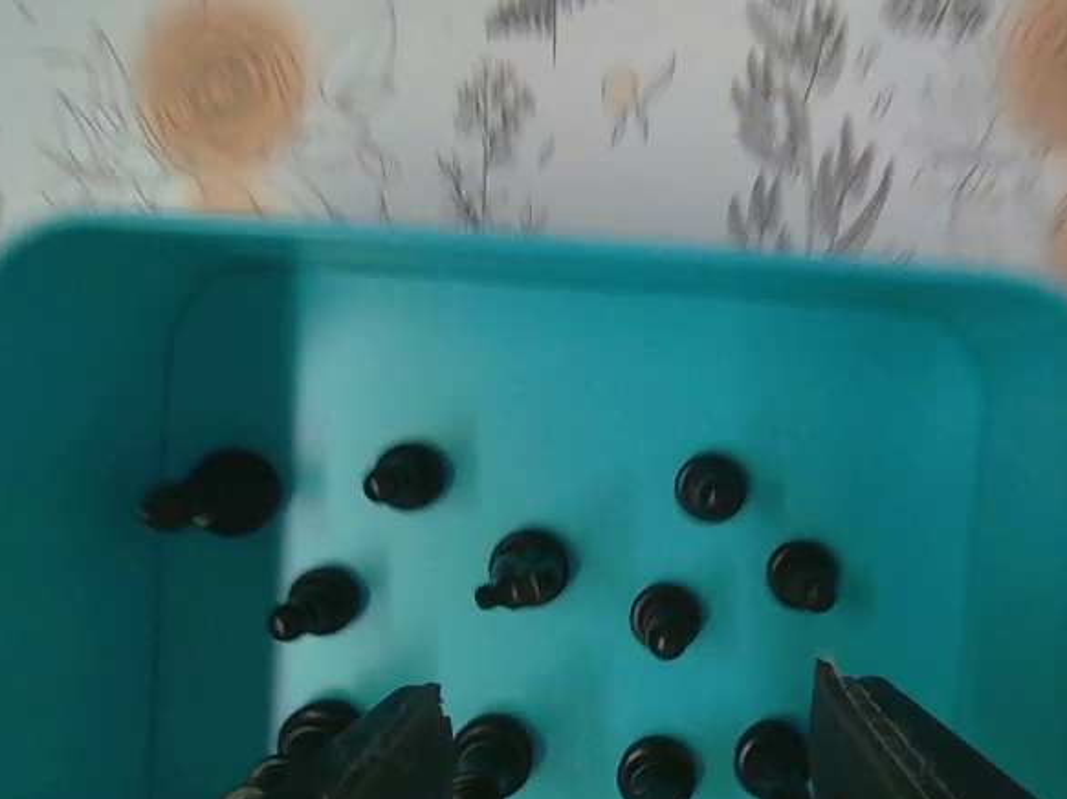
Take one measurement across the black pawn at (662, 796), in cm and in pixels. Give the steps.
Real size: about 1.5 cm
Opposite edges: (622, 796), (690, 796)
Size in the image = 690 - 622 = 68 px
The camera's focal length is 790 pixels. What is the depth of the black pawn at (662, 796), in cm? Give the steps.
Distance = focal length * real size / size in the image = 790 * 1.5 / 68 = 17.4 cm
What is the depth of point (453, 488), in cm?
17.7
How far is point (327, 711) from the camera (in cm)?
17.6
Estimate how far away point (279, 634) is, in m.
0.16
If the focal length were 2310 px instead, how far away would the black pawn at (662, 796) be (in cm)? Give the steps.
Distance = focal length * real size / size in the image = 2310 * 1.5 / 68 = 51.0 cm
